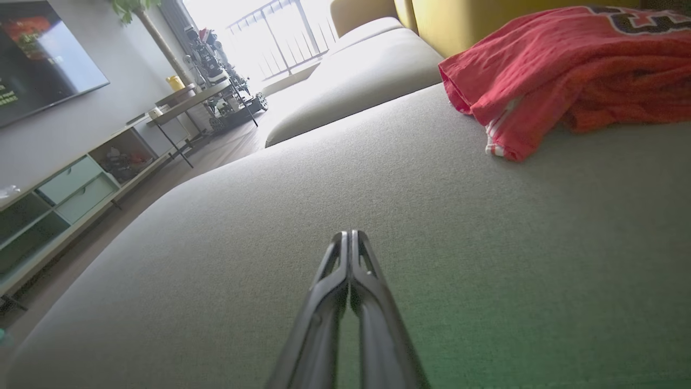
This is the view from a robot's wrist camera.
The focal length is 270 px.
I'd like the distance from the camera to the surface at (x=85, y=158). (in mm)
~1914 millimetres
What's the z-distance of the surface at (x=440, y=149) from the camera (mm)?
~278 millimetres
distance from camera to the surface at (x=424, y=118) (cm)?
~34.5 centimetres
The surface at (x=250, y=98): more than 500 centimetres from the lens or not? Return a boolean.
False
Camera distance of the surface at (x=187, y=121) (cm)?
~301.0 centimetres
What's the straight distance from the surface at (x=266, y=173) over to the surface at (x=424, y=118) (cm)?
~24.5 centimetres
